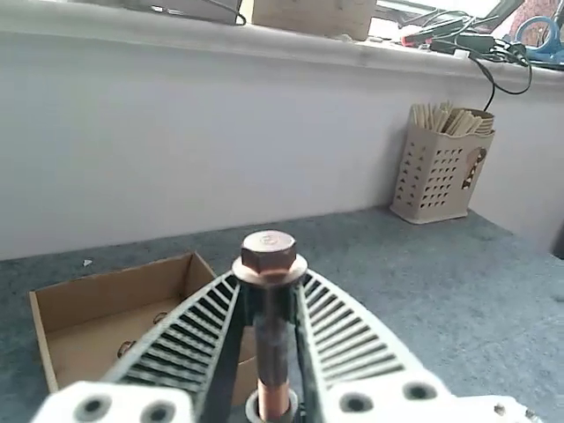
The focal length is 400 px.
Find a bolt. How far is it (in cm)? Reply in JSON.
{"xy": [267, 250], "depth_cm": 11.4}
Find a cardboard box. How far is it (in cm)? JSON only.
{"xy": [85, 316], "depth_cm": 36.1}
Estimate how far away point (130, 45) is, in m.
0.41
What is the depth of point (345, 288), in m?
0.48
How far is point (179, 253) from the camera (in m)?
0.50
